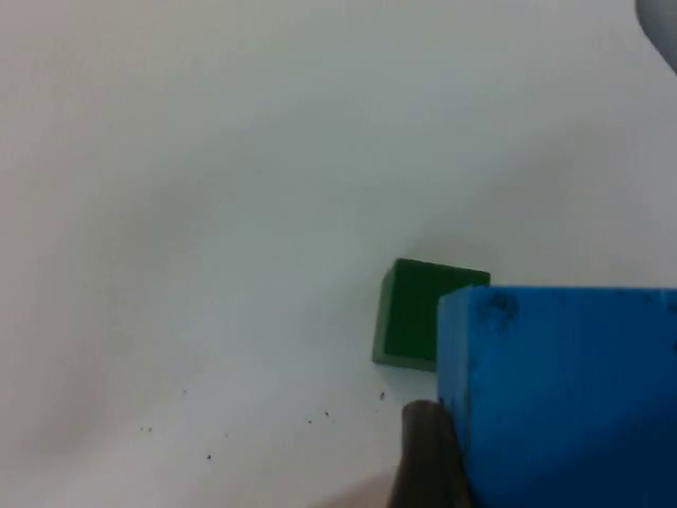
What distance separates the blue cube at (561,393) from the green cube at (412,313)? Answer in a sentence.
Between the blue cube at (561,393) and the green cube at (412,313), the distance is 22.3 cm.

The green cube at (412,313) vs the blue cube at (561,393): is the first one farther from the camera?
yes

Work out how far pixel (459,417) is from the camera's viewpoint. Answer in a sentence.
The scene depth at pixel (459,417) is 9.7 cm.

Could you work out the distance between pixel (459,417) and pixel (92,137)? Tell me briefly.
Straight-line distance, pixel (459,417) to pixel (92,137): 33.3 cm.

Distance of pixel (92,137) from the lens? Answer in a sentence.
Seen from the camera, pixel (92,137) lies at a depth of 37.2 cm.

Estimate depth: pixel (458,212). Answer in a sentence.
The camera's distance to pixel (458,212) comes out to 37.9 cm.

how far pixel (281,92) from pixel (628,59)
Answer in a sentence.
In the real scene, pixel (281,92) and pixel (628,59) are separated by 22.0 cm, point to point.

